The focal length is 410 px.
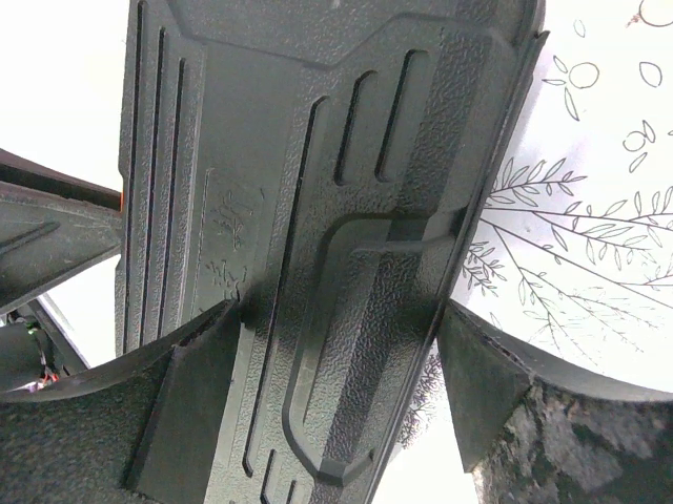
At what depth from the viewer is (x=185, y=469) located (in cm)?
9.6

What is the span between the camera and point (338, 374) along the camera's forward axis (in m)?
0.12

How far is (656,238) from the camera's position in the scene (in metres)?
0.13

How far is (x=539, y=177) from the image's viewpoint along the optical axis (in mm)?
142

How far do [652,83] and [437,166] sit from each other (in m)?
0.08

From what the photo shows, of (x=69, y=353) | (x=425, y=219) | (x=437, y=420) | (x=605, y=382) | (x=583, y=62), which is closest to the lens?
(x=605, y=382)

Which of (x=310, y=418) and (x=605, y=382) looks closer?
(x=605, y=382)

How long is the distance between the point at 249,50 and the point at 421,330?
9.7 cm

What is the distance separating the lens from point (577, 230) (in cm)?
13.9

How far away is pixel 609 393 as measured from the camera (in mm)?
64

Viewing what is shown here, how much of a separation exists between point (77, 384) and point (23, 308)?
1.415 ft

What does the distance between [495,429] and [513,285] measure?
74 millimetres

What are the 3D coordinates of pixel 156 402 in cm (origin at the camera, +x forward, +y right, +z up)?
(8.1, -3.7, -2.9)

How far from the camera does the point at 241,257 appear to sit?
14.2 centimetres

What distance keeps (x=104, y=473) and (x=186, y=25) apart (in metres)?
0.13

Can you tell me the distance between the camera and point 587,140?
0.434 feet

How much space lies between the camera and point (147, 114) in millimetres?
153

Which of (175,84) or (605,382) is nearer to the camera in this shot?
(605,382)

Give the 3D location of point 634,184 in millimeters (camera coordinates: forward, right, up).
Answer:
(128, 92, 23)

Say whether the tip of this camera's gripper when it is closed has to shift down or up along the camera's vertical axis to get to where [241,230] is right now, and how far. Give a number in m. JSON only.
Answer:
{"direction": "up", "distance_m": 0.027}

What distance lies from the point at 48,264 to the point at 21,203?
0.098 feet

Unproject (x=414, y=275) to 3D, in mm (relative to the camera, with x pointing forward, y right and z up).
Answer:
(110, 20, -5)

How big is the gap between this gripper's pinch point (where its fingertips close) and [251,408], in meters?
0.05

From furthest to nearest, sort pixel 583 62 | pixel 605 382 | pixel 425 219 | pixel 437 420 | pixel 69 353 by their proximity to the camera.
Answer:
pixel 69 353 → pixel 437 420 → pixel 583 62 → pixel 425 219 → pixel 605 382

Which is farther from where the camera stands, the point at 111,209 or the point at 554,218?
the point at 111,209

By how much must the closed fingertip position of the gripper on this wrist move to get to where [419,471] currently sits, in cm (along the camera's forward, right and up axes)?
(4.6, 3.8, -8.4)

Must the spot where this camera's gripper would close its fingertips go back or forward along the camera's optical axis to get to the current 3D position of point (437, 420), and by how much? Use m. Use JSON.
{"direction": "forward", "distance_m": 0.034}
